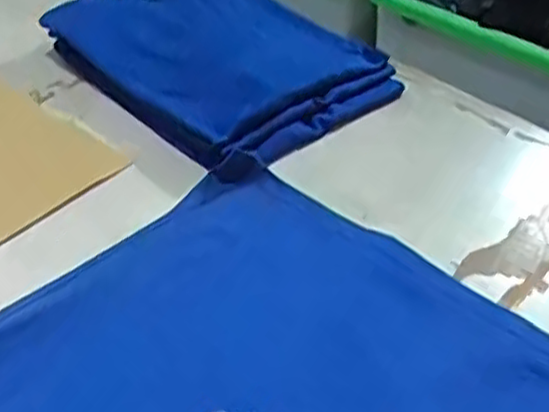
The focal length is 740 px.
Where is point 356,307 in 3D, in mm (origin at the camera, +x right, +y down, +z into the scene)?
(69, 85, 628)

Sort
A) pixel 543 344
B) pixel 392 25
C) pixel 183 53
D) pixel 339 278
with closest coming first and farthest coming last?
pixel 543 344
pixel 339 278
pixel 183 53
pixel 392 25

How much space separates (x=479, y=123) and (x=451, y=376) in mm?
346

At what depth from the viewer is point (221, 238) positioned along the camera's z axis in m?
0.69

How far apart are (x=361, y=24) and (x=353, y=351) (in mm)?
1624

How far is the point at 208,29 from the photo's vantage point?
91.6 cm

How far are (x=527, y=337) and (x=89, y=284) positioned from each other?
0.36 metres

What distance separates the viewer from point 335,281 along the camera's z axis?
64.7 centimetres

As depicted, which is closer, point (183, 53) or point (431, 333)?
point (431, 333)

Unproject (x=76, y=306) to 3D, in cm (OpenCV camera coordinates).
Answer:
(-16.2, 8.2, 60.6)

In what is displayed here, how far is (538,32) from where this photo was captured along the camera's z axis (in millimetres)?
1816

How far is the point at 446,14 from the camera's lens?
2047mm

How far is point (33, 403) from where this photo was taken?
0.54 m

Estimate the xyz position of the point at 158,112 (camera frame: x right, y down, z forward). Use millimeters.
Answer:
(-127, -102, 805)

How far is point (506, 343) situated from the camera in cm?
58.3

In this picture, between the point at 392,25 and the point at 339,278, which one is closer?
the point at 339,278

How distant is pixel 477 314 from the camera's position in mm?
596

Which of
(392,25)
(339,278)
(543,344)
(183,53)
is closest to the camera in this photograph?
(543,344)

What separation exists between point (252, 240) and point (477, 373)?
22.7cm

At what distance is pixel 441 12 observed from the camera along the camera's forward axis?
81.14 inches

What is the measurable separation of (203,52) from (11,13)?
1.046ft

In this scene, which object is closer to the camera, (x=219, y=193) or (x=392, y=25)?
(x=219, y=193)

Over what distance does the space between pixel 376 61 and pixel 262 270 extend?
358 mm
